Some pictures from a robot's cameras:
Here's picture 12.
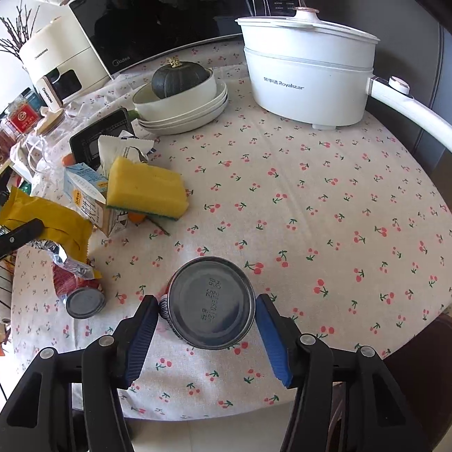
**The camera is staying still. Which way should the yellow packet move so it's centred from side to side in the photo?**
right

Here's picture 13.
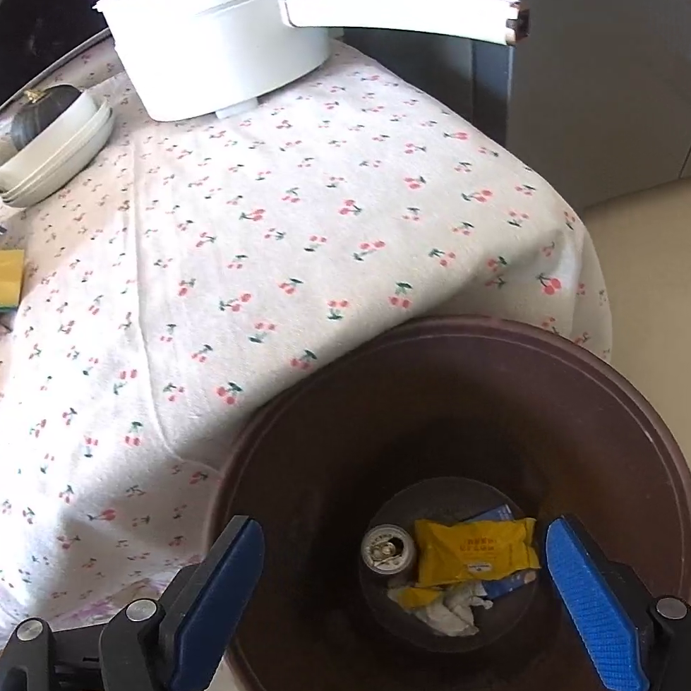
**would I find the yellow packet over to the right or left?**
right

